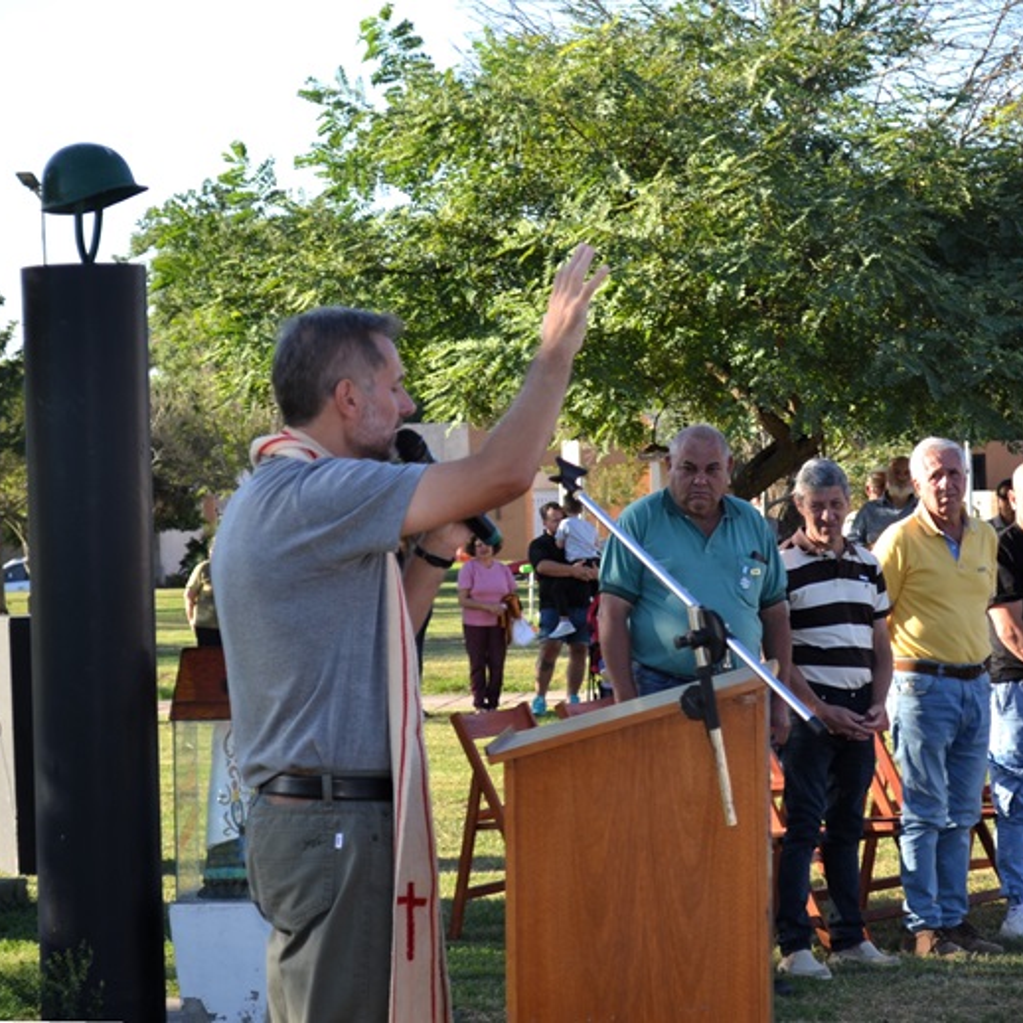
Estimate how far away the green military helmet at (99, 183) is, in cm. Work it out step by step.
Opposite edges: (41, 203), (146, 187)
True size: about 30.1 cm
Size in pixels = sqrt((146 - 41)^2 + (203 - 187)^2) = 106 px
Focal length: about 1950 px
Depth = focal length * true size / size in pixels = 1950 * 30.1 / 106 = 553.7 cm
